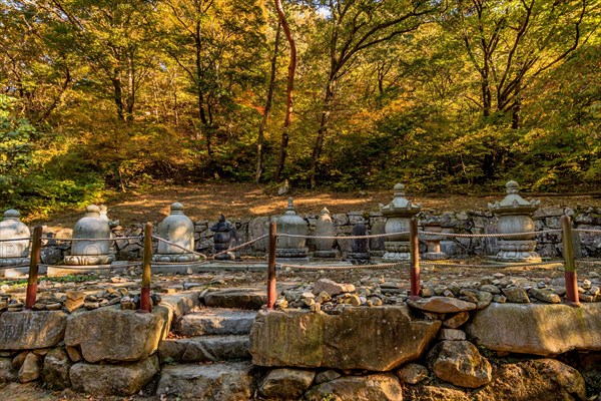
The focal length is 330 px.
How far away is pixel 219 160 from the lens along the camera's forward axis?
1598 cm

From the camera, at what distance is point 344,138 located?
13.4 m

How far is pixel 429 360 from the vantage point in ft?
11.5

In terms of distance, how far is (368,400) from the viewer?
3277 mm

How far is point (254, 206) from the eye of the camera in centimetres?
1176

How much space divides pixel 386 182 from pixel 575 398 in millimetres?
10303

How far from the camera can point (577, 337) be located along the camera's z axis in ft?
11.2

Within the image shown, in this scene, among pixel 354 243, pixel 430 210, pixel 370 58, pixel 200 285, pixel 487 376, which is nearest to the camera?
pixel 487 376

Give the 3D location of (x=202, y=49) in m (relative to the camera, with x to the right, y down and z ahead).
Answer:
(-4.39, -6.78, 14.62)

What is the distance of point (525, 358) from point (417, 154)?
10.5m

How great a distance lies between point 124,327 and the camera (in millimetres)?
3561

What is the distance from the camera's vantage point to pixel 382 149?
45.6 feet

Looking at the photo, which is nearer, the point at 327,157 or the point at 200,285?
the point at 200,285

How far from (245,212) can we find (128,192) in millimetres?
5922

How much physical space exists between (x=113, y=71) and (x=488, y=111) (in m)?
15.2

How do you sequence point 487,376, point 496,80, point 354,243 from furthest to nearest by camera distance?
point 496,80 > point 354,243 > point 487,376

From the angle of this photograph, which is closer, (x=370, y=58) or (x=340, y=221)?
(x=340, y=221)

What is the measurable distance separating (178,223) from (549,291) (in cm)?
659

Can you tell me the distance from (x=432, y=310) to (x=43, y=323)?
4.42 metres

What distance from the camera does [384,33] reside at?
12930mm

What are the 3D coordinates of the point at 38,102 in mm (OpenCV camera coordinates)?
(-10622, -3960, 13180)

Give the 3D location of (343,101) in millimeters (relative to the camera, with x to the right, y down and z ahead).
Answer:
(1706, -3954, 13023)
